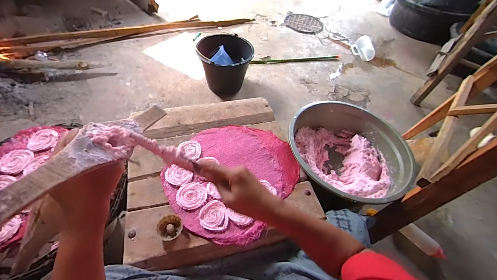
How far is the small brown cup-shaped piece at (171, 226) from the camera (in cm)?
54.1
